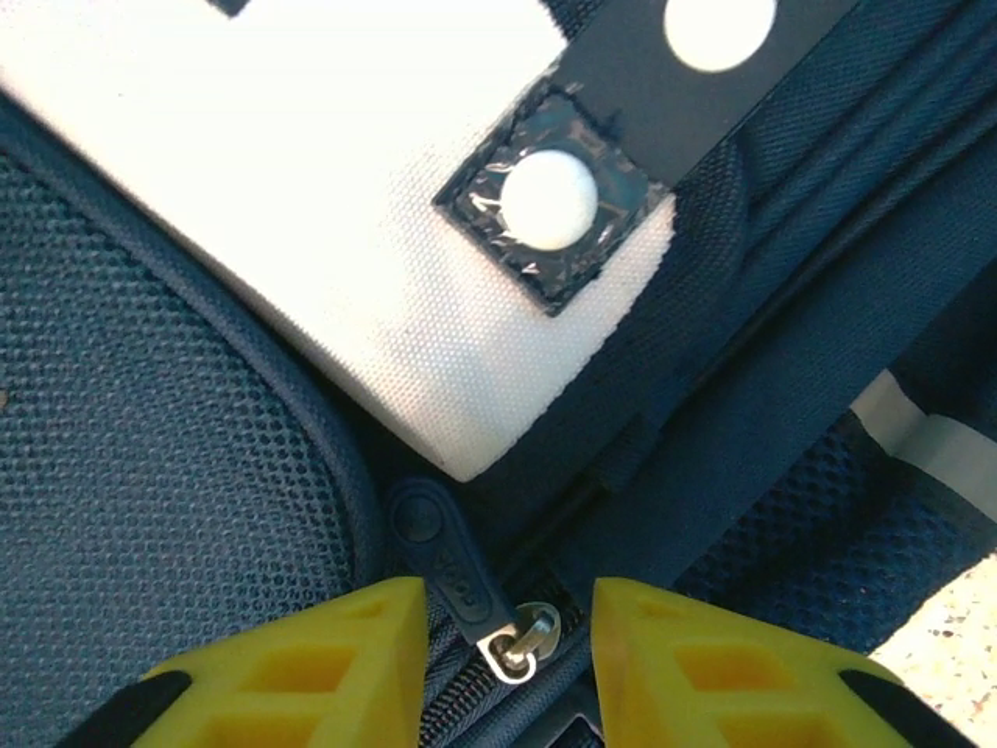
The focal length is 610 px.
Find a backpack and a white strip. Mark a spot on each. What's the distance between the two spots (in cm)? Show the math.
Backpack: pixel (285, 338), depth ≈ 9.5 cm
White strip: pixel (940, 444), depth ≈ 10.6 cm
Gap across the image ≈ 11.2 cm
Depth gap = 10.6 - 9.5 = 1.1 cm
Distance = √(gap across the image² + depth gap²) = √(11.2² + 1.1²) = 11.3 cm
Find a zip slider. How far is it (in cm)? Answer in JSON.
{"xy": [514, 638], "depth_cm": 10.4}
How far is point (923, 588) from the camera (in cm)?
10.3
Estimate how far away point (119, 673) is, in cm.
9.3
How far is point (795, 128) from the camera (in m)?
0.095
